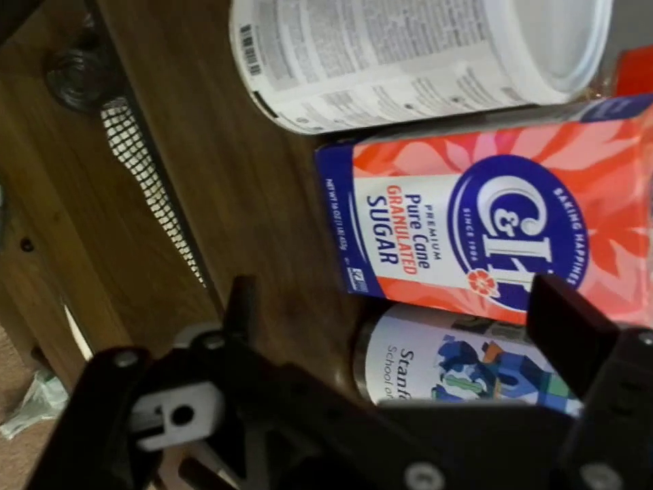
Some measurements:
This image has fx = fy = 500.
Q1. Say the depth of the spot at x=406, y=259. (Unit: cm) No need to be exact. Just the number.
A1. 28

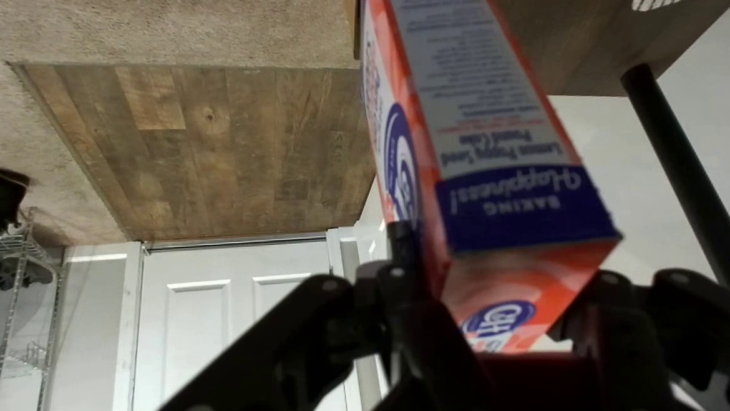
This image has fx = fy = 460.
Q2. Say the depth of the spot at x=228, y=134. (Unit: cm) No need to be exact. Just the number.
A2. 167

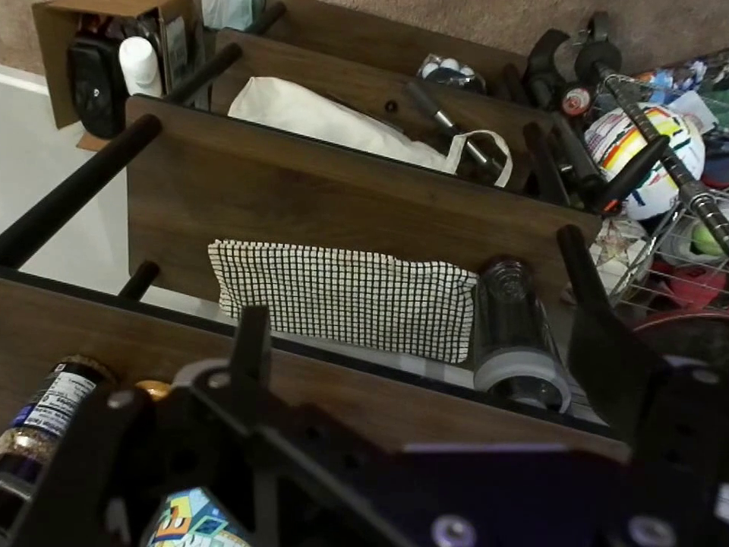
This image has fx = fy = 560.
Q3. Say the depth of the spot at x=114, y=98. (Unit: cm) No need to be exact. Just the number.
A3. 130

